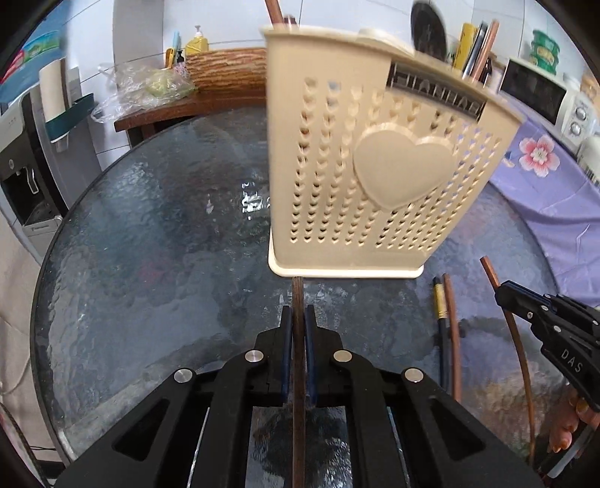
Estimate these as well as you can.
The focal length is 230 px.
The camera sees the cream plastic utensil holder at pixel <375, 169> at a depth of 10.1 cm.
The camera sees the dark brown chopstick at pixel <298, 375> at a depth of 11.2 cm.
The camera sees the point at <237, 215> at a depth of 21.5 cm.
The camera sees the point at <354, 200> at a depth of 11.8 cm.
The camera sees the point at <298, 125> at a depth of 8.4 cm.
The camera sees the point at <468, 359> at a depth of 13.8 cm.
